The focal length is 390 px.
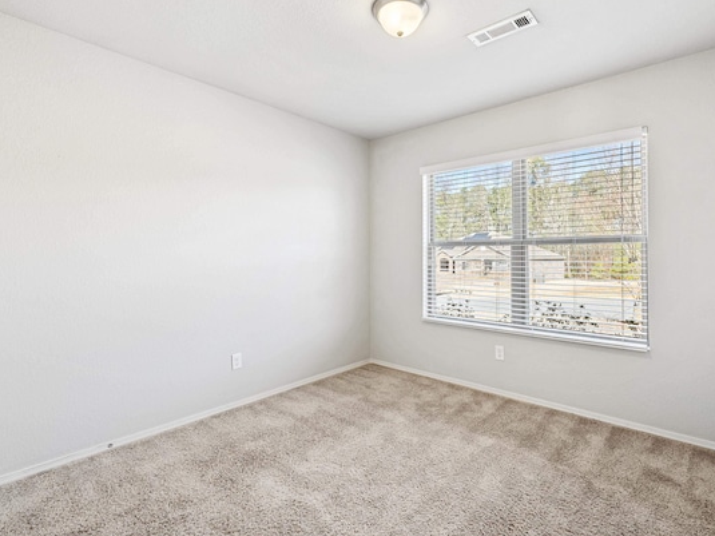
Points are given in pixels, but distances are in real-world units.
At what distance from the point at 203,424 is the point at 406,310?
2093mm

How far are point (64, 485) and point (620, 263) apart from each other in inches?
144

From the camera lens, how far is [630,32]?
215 centimetres

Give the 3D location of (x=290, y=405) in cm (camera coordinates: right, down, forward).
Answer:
(-53, 111, 318)

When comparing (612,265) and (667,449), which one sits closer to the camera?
(667,449)

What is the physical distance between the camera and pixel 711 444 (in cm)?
233

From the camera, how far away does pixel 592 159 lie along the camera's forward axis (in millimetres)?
2814

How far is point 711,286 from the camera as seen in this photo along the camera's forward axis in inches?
91.4

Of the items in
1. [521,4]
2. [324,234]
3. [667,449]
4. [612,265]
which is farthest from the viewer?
[324,234]

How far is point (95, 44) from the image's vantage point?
8.04ft

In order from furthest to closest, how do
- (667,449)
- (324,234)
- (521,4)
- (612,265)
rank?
1. (324,234)
2. (612,265)
3. (667,449)
4. (521,4)

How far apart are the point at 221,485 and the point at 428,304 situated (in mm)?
2439

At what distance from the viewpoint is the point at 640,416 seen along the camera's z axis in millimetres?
2590

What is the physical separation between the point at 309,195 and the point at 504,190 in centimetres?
178

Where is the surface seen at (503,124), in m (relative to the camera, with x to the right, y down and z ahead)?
(1.25, -1.22, 3.25)

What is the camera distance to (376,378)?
12.4ft

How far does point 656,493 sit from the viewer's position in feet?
6.24

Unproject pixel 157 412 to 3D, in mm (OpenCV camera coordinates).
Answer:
(-1376, 993, 2768)

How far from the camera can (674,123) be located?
2.43 m

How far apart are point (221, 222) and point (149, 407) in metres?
1.39

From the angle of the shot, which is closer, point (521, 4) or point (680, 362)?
point (521, 4)

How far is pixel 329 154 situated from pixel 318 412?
2.41 meters
